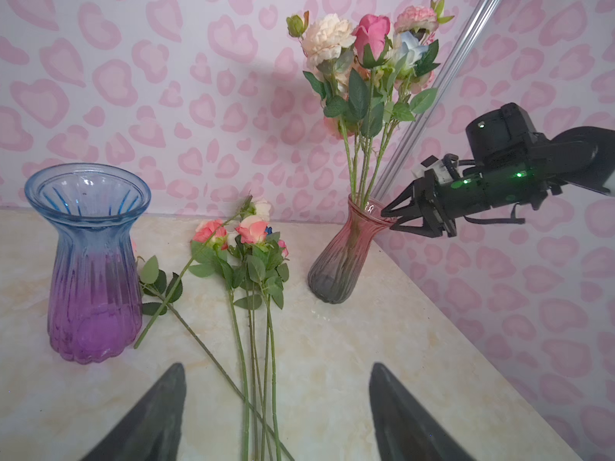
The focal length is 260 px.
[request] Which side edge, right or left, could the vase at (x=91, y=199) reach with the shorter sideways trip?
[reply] Left.
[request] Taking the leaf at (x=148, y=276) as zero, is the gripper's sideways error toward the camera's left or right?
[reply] Right.
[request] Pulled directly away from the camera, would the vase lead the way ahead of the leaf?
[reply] No.
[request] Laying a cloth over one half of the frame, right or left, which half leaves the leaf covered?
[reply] Left.
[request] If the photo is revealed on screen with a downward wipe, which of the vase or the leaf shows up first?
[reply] The vase.
